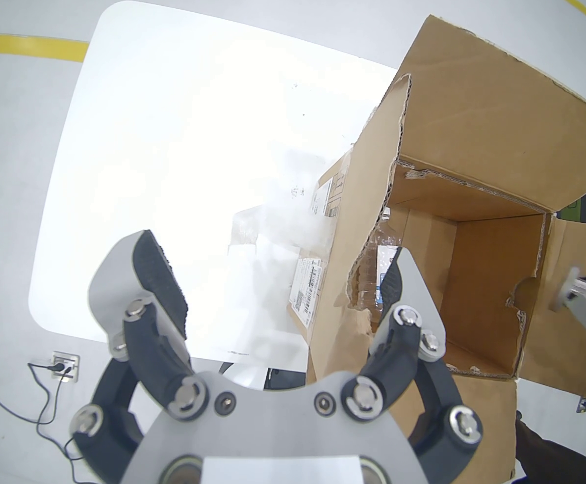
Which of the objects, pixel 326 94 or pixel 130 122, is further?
pixel 326 94

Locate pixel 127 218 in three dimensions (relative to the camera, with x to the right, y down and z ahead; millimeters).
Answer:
(-273, -39, 364)

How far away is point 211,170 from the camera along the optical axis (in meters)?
0.39

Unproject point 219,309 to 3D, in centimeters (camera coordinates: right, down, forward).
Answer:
(-12.5, 11.4, 39.4)

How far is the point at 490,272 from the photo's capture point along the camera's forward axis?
1.258ft

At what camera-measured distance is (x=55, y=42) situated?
0.83 metres

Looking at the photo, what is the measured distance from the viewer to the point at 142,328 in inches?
2.86

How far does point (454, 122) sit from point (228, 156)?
1.042 ft

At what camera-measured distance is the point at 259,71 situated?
39.9cm

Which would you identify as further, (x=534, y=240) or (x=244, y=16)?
(x=244, y=16)

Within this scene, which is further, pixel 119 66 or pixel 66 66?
pixel 66 66

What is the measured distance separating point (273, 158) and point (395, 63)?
1.16 m

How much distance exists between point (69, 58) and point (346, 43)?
1249 mm

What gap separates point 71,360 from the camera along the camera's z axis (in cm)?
86.2

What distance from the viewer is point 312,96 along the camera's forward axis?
1.369 feet

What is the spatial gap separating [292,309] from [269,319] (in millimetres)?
59

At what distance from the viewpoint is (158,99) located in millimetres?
369
